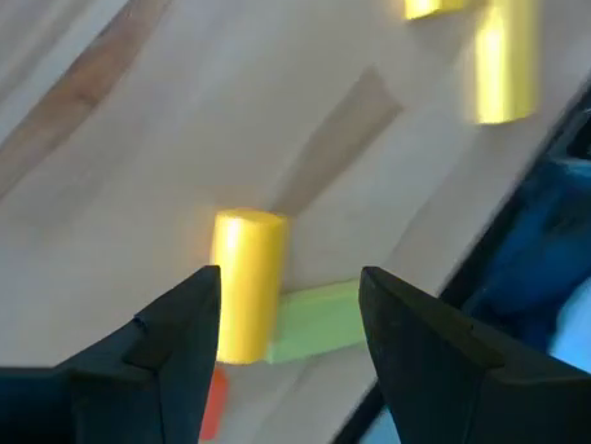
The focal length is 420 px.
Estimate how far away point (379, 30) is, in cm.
20.3
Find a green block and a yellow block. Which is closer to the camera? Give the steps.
Green block: at (314, 326), depth ≈ 21.1 cm
Yellow block: at (250, 285), depth ≈ 17.3 cm
Comparison: 17.3 < 21.1
Answer: yellow block
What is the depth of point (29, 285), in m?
0.168
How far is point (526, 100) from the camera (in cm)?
23.6
